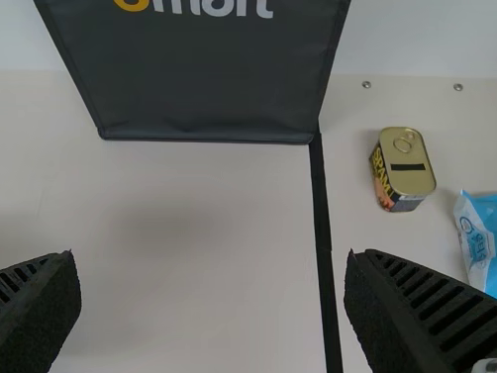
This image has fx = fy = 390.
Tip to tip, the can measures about 11 cm.
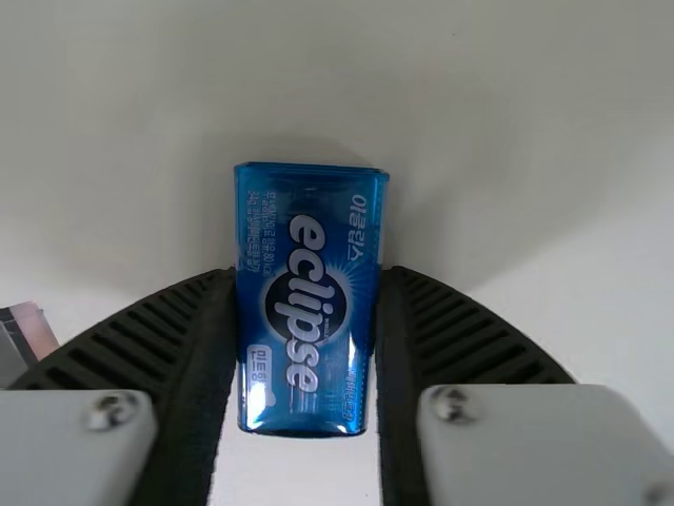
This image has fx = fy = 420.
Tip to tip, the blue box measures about 7 cm.
